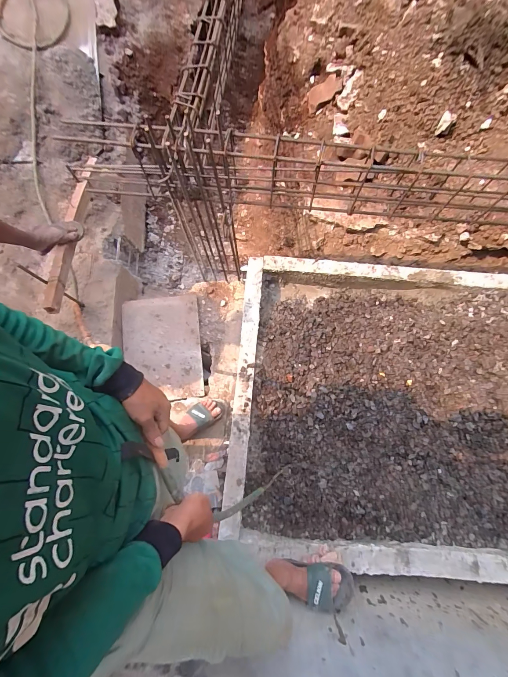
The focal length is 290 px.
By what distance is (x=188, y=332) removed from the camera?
1.490 m

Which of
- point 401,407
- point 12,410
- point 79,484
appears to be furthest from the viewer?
point 401,407

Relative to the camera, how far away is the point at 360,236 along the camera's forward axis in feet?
5.640

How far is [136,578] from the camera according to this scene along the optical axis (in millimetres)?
350

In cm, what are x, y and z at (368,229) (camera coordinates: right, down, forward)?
(66.6, -63.5, 169.5)

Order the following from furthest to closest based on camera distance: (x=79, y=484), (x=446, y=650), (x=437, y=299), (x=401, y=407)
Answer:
(x=437, y=299)
(x=401, y=407)
(x=446, y=650)
(x=79, y=484)

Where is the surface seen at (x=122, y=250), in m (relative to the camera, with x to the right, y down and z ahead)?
(-0.764, -0.516, 1.697)

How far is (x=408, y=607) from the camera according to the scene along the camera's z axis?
0.942 metres

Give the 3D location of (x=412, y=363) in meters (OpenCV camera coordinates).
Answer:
(0.693, 0.109, 1.274)

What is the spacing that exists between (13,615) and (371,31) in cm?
291.8

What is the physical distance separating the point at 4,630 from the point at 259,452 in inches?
39.69

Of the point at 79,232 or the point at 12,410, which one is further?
the point at 79,232

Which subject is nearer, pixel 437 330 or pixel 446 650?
pixel 446 650

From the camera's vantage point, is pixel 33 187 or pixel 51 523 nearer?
pixel 51 523

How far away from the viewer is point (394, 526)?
1.104 metres

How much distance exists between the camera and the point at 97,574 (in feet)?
1.124

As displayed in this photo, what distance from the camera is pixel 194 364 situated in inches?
57.12

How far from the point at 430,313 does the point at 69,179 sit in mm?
2015

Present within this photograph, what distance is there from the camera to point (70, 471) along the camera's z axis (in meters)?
0.275

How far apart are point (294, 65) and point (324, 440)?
7.958 feet

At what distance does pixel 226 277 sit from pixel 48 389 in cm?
167.7

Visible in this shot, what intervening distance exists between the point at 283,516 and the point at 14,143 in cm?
236.9

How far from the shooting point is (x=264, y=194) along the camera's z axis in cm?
123.3
